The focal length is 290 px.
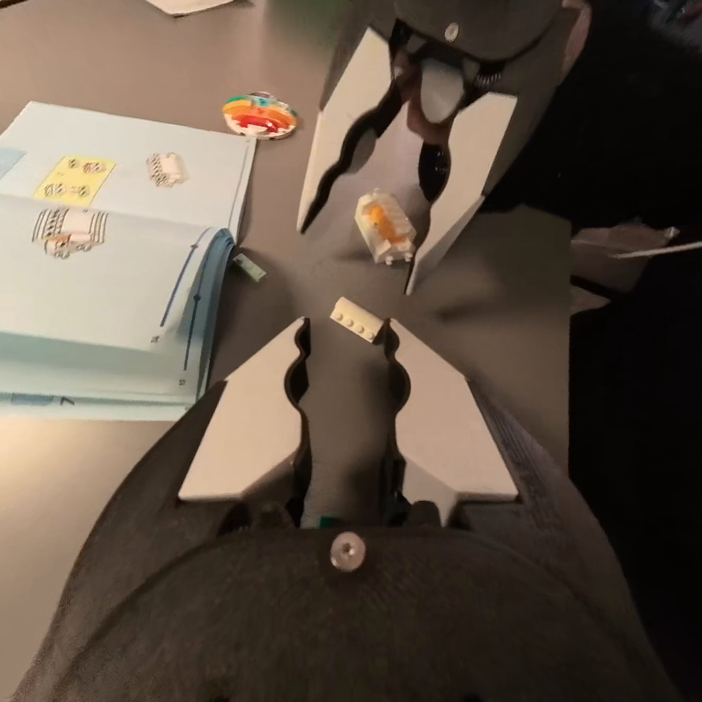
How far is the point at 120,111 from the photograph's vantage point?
9.71 inches

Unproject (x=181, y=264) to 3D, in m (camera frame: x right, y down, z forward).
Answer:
(-0.082, -0.041, 0.142)

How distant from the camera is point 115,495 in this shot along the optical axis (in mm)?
63

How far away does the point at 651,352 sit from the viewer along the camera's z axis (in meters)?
0.177

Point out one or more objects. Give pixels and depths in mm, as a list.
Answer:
- pale green plate [249,267]: 197 mm
- white four-stud brick [357,320]: 190 mm
- round rainbow build [260,117]: 261 mm
- open pale blue instruction booklet [114,265]: 132 mm

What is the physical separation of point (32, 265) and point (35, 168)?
147 mm

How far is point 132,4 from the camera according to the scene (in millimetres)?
323

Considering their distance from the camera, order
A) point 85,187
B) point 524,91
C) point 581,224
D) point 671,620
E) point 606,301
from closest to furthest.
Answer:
point 524,91 → point 671,620 → point 85,187 → point 581,224 → point 606,301

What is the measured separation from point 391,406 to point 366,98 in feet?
0.546

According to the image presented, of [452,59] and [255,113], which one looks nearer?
[452,59]

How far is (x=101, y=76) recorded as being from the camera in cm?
26.2

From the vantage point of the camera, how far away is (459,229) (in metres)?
0.162

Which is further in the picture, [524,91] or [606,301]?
[606,301]

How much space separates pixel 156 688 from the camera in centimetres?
3.7

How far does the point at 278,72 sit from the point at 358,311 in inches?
12.25

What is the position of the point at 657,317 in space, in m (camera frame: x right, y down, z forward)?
(0.190, -0.021, 0.183)

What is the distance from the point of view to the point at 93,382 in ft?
0.467

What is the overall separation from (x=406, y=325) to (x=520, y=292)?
0.106 meters
